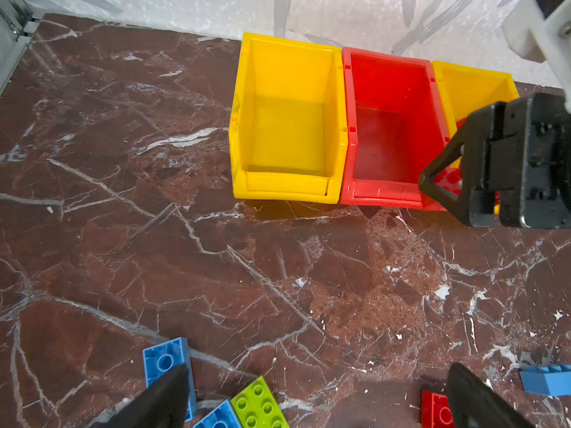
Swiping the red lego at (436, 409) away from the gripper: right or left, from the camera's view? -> right
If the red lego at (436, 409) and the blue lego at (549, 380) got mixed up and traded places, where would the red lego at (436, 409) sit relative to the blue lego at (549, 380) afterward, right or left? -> right
